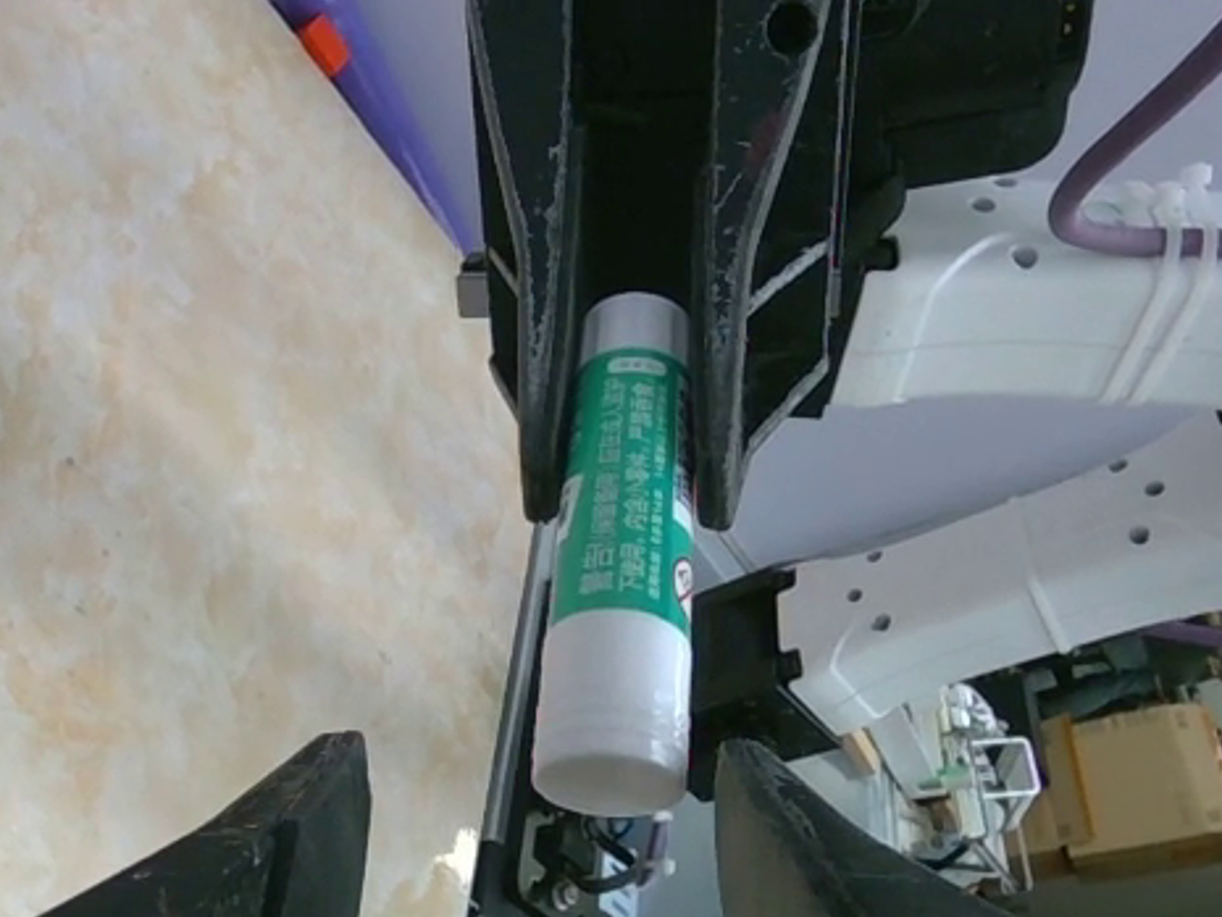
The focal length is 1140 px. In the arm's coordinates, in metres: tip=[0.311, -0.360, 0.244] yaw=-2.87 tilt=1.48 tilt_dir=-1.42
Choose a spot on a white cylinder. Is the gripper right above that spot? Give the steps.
White cylinder: pixel (611, 742)
Spot straight below the gripper: (533, 770)
Gap right in the picture ≈ -0.004 m
Gap up in the picture ≈ -0.002 m
Picture right, in the arm's axes = (cos(yaw), sin(yaw)) = (cos(-2.87), sin(-2.87)) = (-0.963, -0.268)
Picture up, in the arm's axes = (-sin(yaw), cos(yaw)) = (0.268, -0.963)
Move = gap right * picture right + gap up * picture up = -0.004 * (-0.963, -0.268) + (-0.002) * (0.268, -0.963) = (0.003, 0.003) m
Target = tip + move = (0.311, -0.360) + (0.003, 0.003) = (0.314, -0.357) m
Length of the move = sqrt(0.003^2 + 0.003^2) = 0.004 m
Lined up (within 0.02 m)? 0.004 < 0.02, so yes
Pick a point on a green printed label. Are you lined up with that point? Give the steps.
Green printed label: pixel (626, 505)
Spot straight below the gripper: (533, 770)
Gap right in the picture ≈ -0.002 m
Gap up in the picture ≈ 0.033 m
Picture right, in the arm's axes = (cos(yaw), sin(yaw)) = (cos(-2.87), sin(-2.87)) = (-0.963, -0.268)
Picture up, in the arm's axes = (-sin(yaw), cos(yaw)) = (0.268, -0.963)
Move = gap right * picture right + gap up * picture up = -0.002 * (-0.963, -0.268) + 0.033 * (0.268, -0.963) = (0.011, -0.031) m
Target = tip + move = (0.311, -0.360) + (0.011, -0.031) = (0.322, -0.391) m
Length of the move = sqrt(0.011^2 + (-0.031)^2) = 0.033 m
Lined up (within 0.02 m)? 0.033 >= 0.02, so no
